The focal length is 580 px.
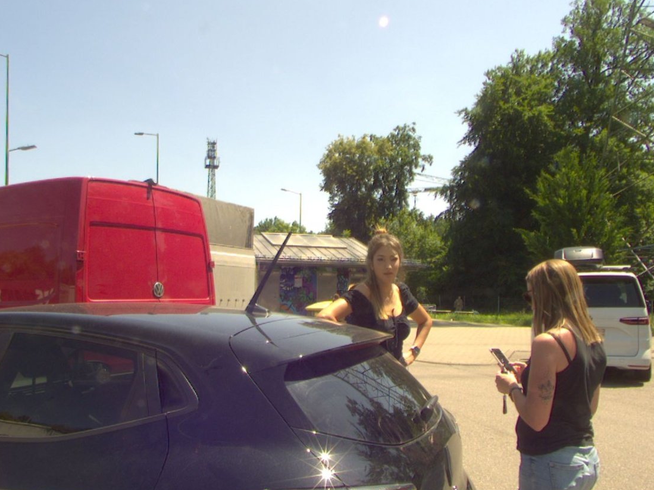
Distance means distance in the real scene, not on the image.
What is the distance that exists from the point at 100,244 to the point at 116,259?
20 cm

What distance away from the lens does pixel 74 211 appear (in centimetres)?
480

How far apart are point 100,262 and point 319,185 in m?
65.8

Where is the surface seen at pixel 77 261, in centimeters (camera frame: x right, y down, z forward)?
(-208, 13, 466)

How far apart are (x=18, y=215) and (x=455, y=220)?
53.5 metres

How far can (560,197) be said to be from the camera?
33.7m

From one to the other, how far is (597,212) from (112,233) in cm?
3320

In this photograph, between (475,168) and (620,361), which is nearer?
(620,361)

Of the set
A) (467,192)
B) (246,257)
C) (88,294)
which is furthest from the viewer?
(467,192)

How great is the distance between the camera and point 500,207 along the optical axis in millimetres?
51920

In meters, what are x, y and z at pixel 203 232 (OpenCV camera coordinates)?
(-1.31, -0.12, 6.06)

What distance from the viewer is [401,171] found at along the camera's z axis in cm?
6563

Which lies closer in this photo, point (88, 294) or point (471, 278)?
point (88, 294)

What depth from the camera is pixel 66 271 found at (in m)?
4.69

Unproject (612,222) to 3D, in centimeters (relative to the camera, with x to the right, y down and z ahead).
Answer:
(1551, -109, 3455)

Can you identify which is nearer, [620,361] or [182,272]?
[620,361]

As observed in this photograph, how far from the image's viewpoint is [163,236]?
5.50 meters

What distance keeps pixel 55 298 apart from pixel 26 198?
3.48 ft

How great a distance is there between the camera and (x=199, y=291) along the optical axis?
5.90 metres

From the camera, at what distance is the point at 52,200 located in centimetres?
496

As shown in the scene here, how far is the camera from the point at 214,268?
6.15 meters

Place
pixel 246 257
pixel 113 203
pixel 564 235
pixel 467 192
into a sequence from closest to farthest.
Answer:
pixel 113 203
pixel 246 257
pixel 564 235
pixel 467 192

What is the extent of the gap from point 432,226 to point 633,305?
196 ft
